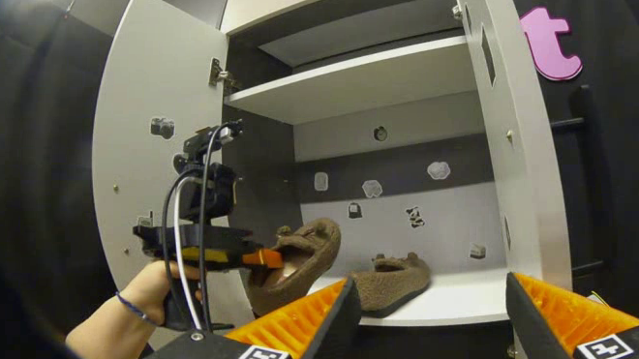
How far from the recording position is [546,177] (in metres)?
0.108

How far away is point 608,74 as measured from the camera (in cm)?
53.1

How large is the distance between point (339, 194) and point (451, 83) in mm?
404

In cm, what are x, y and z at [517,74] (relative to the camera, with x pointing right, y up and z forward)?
(8.9, 5.5, 11.2)

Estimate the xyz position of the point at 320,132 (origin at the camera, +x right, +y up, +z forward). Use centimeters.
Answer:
(0.2, 13.9, 80.1)

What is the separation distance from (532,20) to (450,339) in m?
1.046

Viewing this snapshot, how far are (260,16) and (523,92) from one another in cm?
60.1

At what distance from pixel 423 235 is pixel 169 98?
2.003 ft

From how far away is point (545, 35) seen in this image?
24.73 inches

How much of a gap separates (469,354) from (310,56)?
0.895 metres

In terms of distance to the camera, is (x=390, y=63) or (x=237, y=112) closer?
(x=390, y=63)

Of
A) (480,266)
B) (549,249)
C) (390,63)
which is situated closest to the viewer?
(549,249)

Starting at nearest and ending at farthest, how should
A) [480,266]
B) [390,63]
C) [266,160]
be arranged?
[390,63]
[480,266]
[266,160]

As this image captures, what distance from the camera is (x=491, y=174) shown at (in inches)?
23.34

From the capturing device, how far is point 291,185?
0.801 meters

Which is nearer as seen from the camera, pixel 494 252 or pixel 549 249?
pixel 549 249

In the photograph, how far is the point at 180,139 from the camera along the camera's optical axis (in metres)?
0.499

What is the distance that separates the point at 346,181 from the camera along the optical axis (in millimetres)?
762

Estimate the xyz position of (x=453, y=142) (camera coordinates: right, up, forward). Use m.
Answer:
(0.298, 0.091, 0.635)

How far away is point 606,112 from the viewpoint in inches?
21.27

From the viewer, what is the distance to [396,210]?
0.700 meters

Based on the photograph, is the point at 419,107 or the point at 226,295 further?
the point at 419,107

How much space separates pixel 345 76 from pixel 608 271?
875mm
